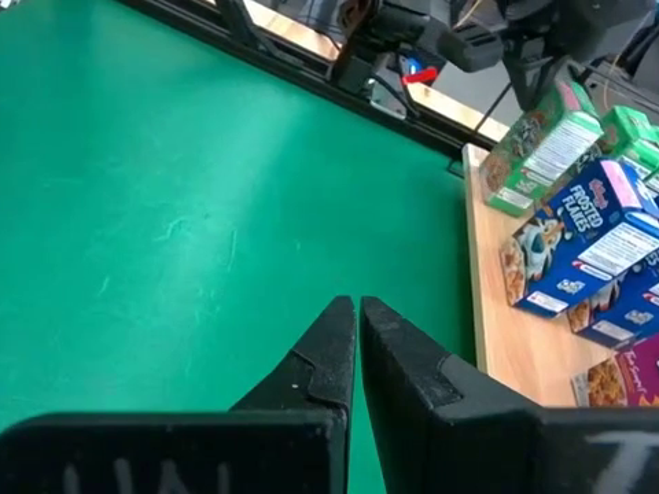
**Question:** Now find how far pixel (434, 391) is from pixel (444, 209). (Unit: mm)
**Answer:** 478

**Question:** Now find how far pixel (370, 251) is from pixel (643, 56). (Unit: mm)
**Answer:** 4642

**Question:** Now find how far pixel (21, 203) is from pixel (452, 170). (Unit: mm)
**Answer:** 468

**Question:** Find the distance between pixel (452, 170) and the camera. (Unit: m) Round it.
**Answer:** 0.58

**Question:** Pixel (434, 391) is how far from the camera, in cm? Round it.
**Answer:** 6

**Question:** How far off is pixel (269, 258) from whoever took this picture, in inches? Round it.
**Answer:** 15

